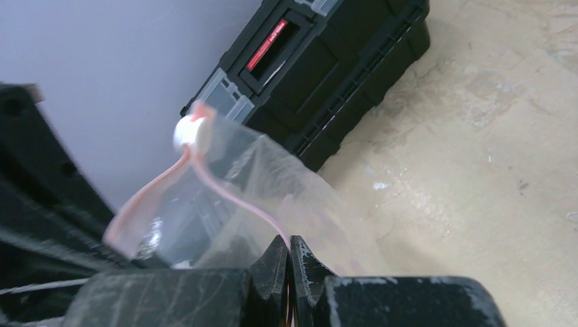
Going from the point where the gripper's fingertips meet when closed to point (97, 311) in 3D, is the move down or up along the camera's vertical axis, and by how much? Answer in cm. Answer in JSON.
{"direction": "up", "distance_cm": 2.1}

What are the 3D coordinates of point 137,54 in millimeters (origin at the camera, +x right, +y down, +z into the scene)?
(-272, -196, 508)

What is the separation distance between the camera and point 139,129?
0.589 meters

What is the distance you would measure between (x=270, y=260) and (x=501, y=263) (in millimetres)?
389

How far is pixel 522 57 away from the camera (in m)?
0.422

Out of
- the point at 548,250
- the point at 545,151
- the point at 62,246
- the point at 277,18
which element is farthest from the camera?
the point at 277,18

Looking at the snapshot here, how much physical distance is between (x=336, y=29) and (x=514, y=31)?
0.280 meters

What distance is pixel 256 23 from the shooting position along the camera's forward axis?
47.5 cm

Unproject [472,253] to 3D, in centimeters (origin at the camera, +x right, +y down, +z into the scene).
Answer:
(23.6, 11.4, 38.9)

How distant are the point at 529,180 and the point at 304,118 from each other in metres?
0.310

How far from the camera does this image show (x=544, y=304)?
1.095 feet

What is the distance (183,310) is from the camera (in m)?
0.030

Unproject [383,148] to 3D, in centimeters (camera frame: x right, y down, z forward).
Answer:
(15.3, -3.3, 50.8)

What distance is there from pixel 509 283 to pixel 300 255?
1.240 feet

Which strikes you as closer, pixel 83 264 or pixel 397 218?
pixel 83 264

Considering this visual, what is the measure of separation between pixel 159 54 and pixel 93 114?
0.162 meters

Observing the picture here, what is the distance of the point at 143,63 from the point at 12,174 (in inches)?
18.59

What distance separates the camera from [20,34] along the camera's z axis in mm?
417

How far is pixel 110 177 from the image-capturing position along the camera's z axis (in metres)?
0.614

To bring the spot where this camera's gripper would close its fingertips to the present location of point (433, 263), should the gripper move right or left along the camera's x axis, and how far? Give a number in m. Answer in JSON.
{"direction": "right", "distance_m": 0.197}

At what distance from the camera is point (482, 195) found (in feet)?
1.315

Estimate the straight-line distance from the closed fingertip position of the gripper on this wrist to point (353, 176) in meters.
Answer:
0.397

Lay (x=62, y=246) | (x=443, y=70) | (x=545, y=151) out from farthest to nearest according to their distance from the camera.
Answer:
(x=443, y=70) → (x=545, y=151) → (x=62, y=246)

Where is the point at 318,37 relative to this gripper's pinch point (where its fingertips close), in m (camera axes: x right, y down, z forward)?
(0.034, -0.207, 0.241)

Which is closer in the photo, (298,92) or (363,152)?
(298,92)

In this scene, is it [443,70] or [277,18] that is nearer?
[277,18]

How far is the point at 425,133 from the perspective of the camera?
472 millimetres
